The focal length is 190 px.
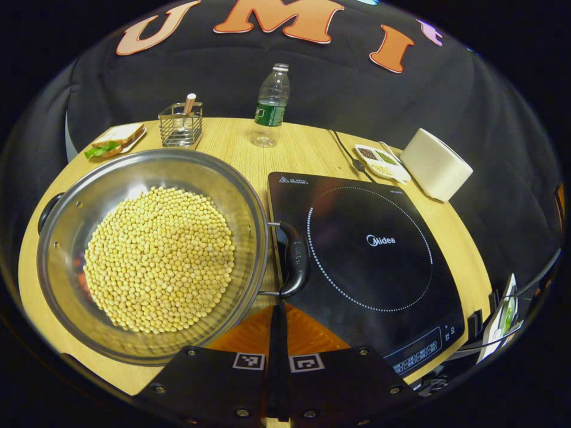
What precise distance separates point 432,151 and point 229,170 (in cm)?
54.2

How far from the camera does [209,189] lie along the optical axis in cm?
22.2

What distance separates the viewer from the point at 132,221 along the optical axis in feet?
0.59

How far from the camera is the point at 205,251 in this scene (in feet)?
0.61

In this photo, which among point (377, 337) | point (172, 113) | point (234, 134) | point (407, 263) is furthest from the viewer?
point (234, 134)

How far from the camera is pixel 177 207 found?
0.21 meters

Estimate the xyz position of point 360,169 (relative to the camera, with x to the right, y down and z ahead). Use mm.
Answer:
(166, -112, 389)

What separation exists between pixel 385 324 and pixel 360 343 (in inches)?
1.49

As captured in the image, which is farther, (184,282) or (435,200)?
(435,200)

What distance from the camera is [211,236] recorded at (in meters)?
0.20

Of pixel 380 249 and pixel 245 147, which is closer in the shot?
pixel 380 249

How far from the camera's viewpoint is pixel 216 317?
13.7cm

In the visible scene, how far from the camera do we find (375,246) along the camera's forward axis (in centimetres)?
21.1

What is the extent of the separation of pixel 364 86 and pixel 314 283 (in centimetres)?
60.2

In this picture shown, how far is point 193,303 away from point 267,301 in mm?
74

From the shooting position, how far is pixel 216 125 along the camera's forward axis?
1.467 feet

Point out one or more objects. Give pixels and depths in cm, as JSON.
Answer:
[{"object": "pot", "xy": [153, 256], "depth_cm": 16.5}]

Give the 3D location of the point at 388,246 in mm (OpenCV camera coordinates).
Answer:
(133, 46, 216)
